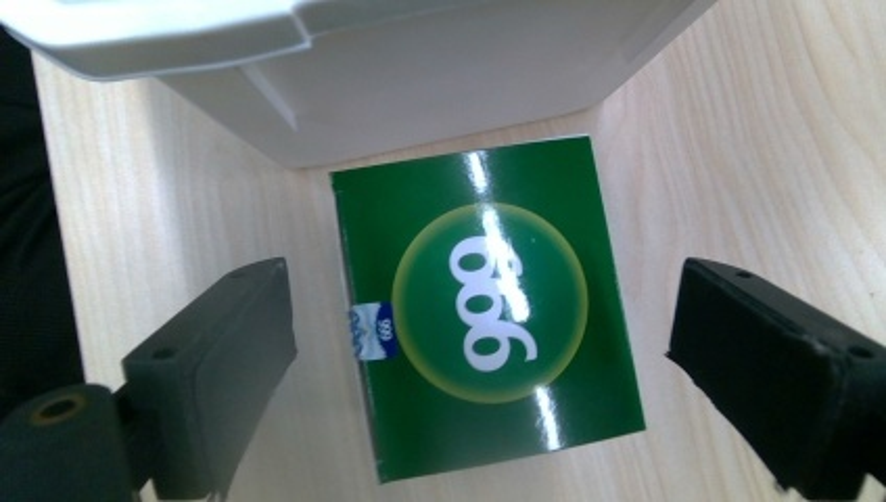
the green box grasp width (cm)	7.4
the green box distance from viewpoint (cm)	12.3
